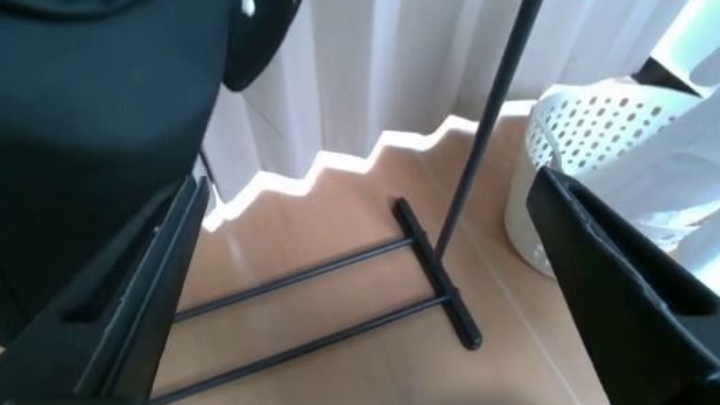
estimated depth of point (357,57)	99.0 cm.
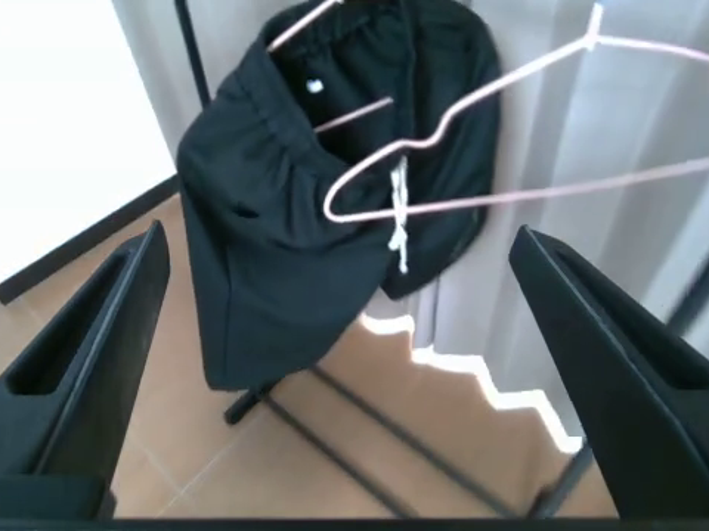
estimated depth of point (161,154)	201.9 cm.
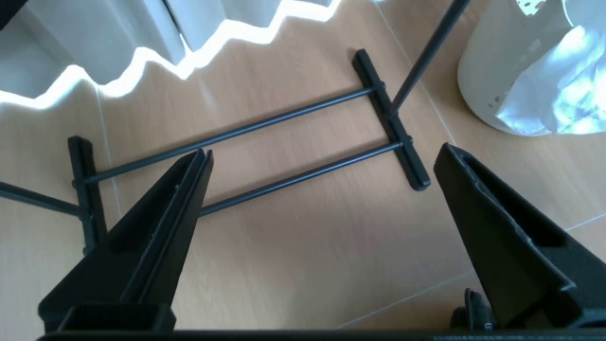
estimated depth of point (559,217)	74.4 cm.
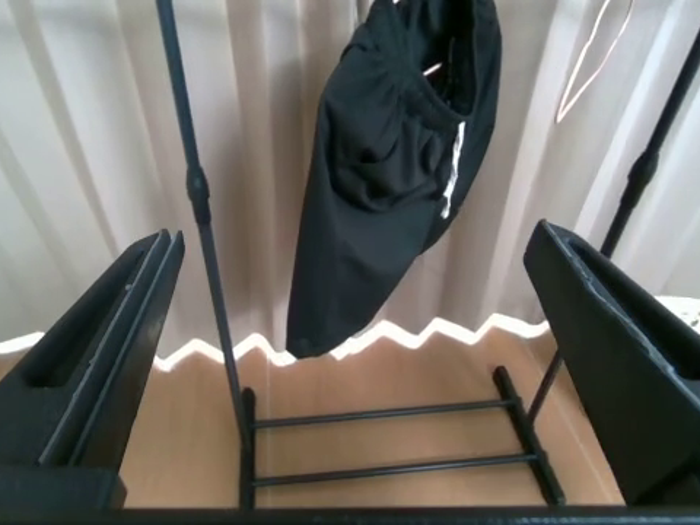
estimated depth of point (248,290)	140.2 cm.
